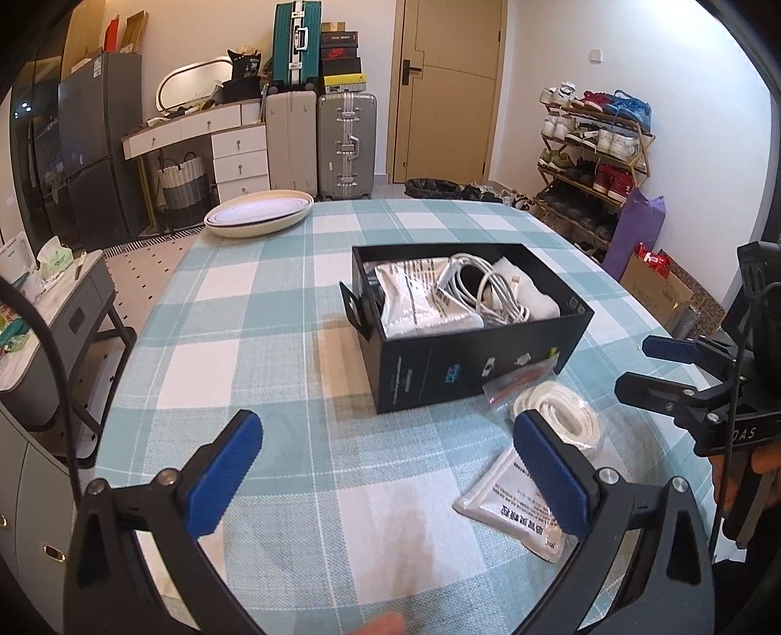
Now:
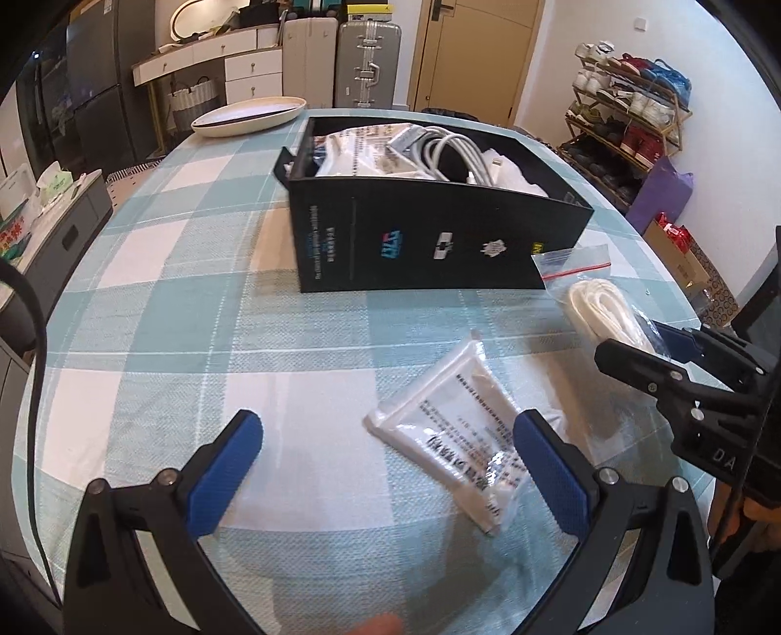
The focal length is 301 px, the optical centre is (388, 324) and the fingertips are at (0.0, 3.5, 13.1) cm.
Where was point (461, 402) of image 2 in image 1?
[518, 480]
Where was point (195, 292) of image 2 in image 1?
[277, 419]
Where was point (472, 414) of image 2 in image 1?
[526, 486]
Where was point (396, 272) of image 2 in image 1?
[452, 390]
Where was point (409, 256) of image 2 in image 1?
[463, 378]
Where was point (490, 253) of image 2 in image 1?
[521, 363]
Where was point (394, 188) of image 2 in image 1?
[459, 338]
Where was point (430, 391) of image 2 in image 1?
[498, 478]
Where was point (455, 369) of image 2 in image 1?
[512, 458]
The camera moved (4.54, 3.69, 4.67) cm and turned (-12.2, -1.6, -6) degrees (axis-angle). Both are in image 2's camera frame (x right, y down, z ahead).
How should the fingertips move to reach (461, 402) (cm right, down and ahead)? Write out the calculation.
Same point in image 1: (518, 480)
Lens distortion: too large to triangulate
Estimated depth ≈ 12.9 cm
Right of the camera ≈ 3.2 cm
Down from the camera ≈ 3.5 cm
From the fingertips = (right, down, depth) - fingertips = (3.2, 3.5, 12.9) - (0.0, 3.5, 13.1) = (3.2, 0.0, -0.2) cm
Would closing now pinch that exact spot? maybe
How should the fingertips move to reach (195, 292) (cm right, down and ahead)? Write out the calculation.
Same point in image 1: (277, 419)
Lens distortion: too large to triangulate
Estimated depth ≈ 16.4 cm
Right of the camera ≈ -12.4 cm
Down from the camera ≈ -2.1 cm
From the fingertips = (right, down, depth) - fingertips = (-12.4, -2.1, 16.4) - (0.0, 3.5, 13.1) = (-12.4, -5.6, 3.3) cm
Would closing now pinch that exact spot? no
